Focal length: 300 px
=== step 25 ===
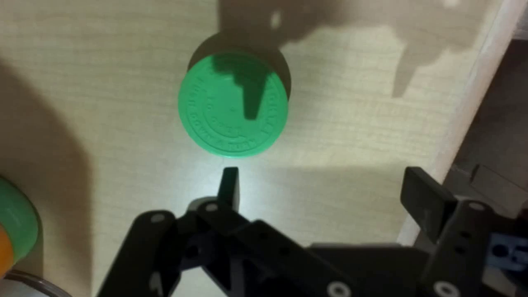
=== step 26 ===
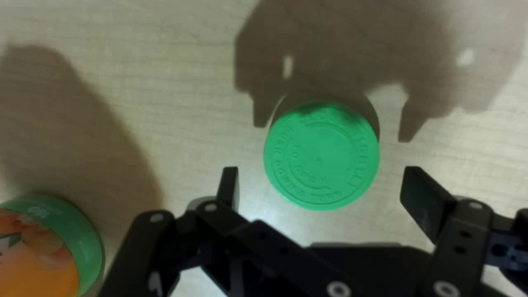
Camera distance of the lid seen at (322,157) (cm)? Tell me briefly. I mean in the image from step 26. The lid seen at (322,157) sits about 18.6 cm away.
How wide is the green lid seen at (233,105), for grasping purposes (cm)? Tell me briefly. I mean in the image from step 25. Roughly 7.0 cm.
